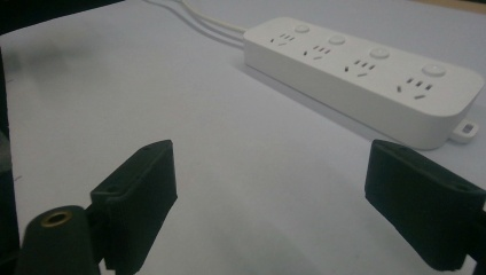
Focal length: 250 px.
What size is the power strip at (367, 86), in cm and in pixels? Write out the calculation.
True size ≈ 19.0 cm
Opposite edges: (244, 51), (464, 115)
Size in pixels = √((464 - 244)² + (115 - 51)²) = 229 px
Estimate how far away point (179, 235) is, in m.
0.15
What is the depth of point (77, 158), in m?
0.20
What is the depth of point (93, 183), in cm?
18.0
